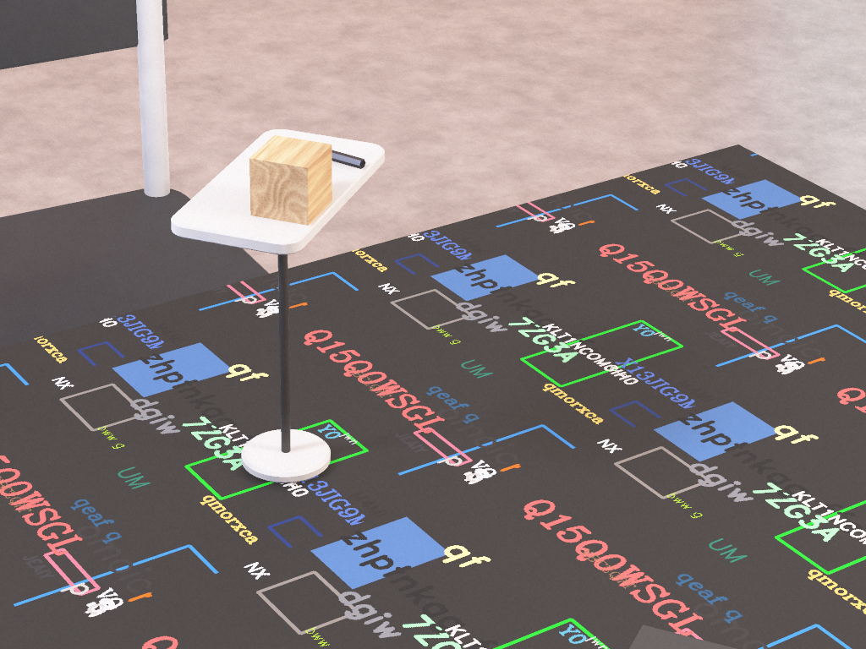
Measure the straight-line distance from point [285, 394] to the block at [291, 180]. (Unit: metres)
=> 0.18
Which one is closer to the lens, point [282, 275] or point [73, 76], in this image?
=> point [282, 275]
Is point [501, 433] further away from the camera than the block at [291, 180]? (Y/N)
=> Y
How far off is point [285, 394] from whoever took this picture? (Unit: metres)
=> 1.37
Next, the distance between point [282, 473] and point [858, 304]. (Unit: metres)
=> 0.49
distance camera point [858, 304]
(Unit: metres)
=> 1.61
